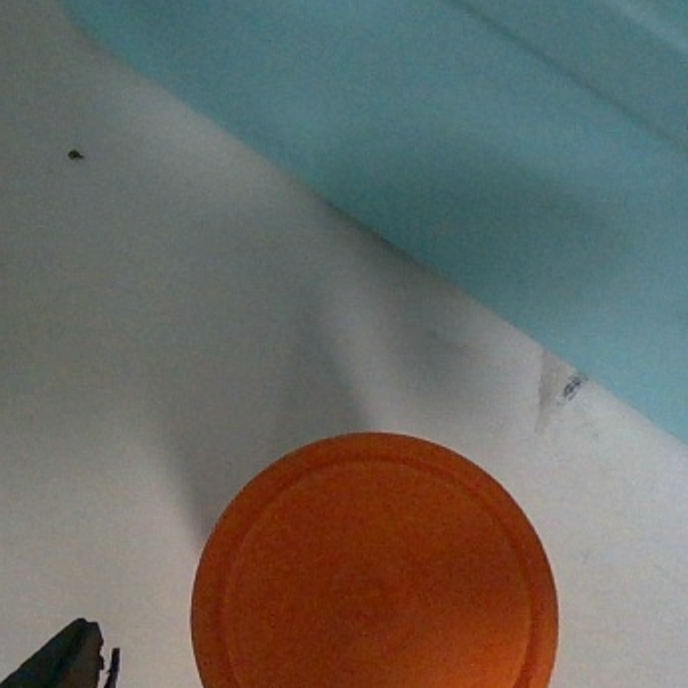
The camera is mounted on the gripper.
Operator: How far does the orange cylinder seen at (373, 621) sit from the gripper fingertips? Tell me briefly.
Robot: From the fingertips, the distance to the orange cylinder seen at (373, 621) comes to 0.1 in.
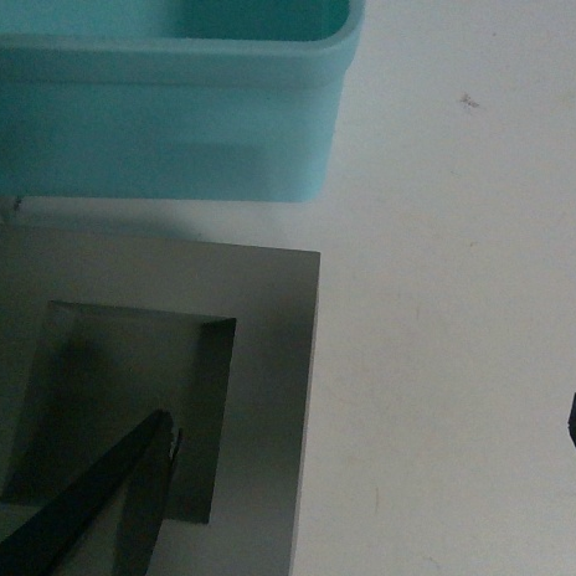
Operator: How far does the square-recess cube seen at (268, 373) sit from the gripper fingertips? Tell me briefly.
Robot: From the fingertips, the distance to the square-recess cube seen at (268, 373) comes to 1.4 in.
